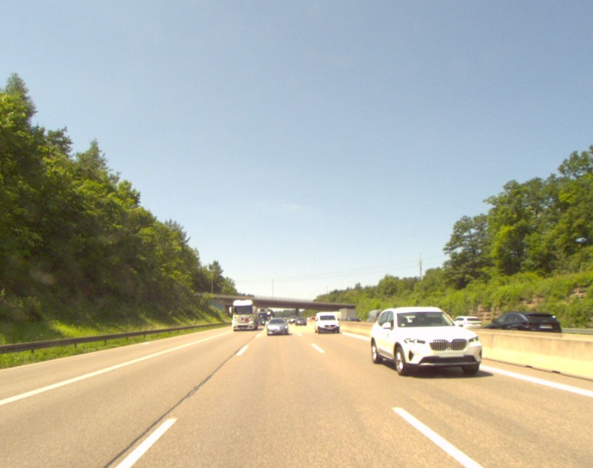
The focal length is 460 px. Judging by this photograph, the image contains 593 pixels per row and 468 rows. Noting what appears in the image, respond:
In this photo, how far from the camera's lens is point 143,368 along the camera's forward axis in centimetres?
1469

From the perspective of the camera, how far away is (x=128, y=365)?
15.8 m

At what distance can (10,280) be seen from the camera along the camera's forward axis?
31118 mm

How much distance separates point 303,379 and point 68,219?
122ft

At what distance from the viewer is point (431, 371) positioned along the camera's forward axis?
1239 centimetres

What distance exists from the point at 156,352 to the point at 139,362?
4.87 m

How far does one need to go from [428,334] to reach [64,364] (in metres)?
13.4

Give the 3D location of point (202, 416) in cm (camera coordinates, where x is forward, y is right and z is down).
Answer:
(726, -162, 308)

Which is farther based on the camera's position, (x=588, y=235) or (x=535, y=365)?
(x=588, y=235)

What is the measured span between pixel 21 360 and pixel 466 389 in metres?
15.7

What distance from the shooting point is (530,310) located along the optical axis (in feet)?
178

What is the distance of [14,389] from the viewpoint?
10.6m

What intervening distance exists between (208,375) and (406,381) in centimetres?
555

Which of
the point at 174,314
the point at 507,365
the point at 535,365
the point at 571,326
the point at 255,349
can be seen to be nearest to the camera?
the point at 535,365

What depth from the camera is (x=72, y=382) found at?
38.1 ft

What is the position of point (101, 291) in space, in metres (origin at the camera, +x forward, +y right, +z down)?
(45.36, -19.89, 5.93)

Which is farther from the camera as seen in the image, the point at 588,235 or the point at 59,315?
the point at 588,235

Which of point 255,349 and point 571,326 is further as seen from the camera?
point 255,349

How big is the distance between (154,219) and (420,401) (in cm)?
7228

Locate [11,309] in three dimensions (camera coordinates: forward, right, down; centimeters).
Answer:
(2389, -1557, 414)

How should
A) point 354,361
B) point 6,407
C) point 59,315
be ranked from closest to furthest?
point 6,407 → point 354,361 → point 59,315

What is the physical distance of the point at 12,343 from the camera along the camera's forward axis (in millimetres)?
19414

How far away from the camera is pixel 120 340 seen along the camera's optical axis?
2766 centimetres
